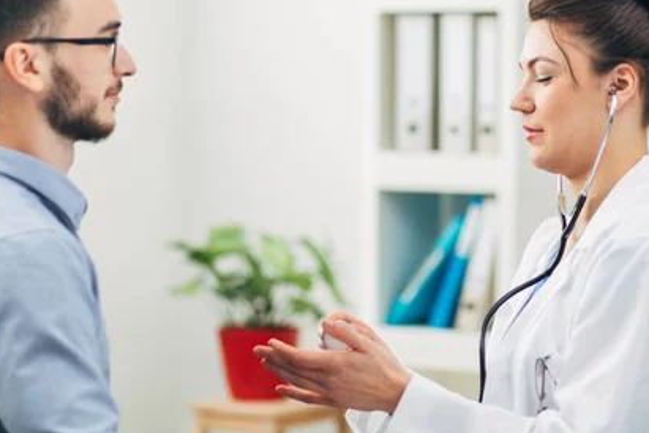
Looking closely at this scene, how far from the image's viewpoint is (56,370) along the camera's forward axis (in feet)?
4.49

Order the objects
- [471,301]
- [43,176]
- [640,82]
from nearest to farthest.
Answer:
[43,176]
[640,82]
[471,301]

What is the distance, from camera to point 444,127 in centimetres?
368

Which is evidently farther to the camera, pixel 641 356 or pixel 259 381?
pixel 259 381

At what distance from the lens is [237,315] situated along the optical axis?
440cm

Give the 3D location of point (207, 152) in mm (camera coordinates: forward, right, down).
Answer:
(4551, -379, -208)

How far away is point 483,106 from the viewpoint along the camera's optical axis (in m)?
3.62

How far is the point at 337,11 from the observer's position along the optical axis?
4.32 meters

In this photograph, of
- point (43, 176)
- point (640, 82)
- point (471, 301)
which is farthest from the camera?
point (471, 301)

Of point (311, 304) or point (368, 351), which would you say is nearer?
point (368, 351)

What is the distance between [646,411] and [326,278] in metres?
2.22

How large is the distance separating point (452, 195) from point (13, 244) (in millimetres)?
2643

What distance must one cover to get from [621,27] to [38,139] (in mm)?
848

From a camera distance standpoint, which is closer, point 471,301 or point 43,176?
point 43,176

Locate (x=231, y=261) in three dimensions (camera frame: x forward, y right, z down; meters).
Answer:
(4.53, -0.30, 0.15)

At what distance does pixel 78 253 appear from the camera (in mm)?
1445

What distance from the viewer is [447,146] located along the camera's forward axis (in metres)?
3.68

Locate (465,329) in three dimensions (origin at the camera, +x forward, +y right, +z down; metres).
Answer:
(3.63, 0.37, 0.29)

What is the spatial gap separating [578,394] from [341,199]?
8.76 ft

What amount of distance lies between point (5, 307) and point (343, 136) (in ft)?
9.83

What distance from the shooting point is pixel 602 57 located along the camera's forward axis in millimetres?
1954

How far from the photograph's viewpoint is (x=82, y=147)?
4116 millimetres

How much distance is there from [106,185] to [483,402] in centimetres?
246
